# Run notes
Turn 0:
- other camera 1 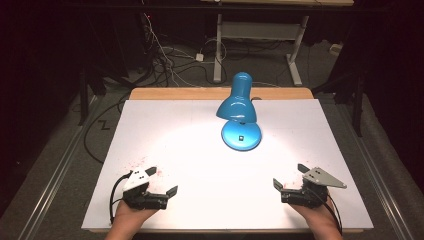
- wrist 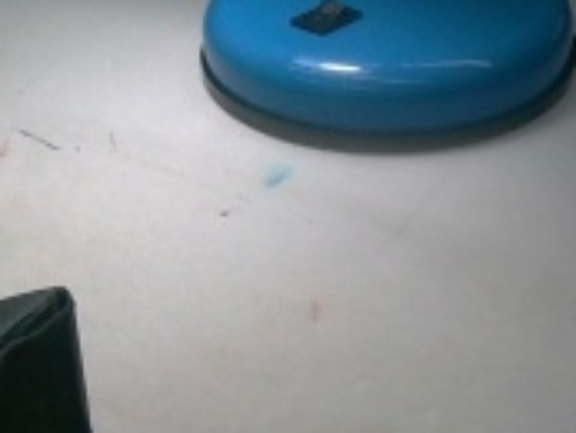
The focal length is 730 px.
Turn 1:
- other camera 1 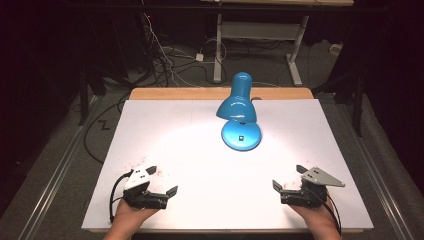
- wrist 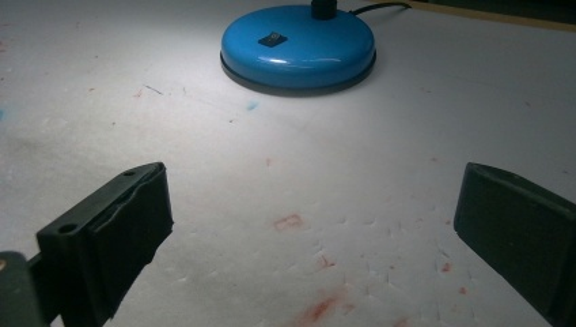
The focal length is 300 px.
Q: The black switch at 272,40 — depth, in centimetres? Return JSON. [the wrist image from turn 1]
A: {"answer_cm": 24.4}
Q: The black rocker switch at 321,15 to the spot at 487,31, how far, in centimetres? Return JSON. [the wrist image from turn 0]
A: {"answer_cm": 5.7}
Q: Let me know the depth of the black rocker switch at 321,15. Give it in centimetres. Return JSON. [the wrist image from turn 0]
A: {"answer_cm": 25.9}
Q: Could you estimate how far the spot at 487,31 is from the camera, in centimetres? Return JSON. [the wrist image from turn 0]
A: {"answer_cm": 24.6}
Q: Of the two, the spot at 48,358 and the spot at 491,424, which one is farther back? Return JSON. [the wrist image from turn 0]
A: {"answer": "spot at 491,424"}
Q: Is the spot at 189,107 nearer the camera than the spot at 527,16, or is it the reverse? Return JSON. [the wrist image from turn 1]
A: {"answer": "spot at 189,107"}
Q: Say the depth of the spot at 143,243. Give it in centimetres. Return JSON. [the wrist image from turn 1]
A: {"answer_cm": 7.5}
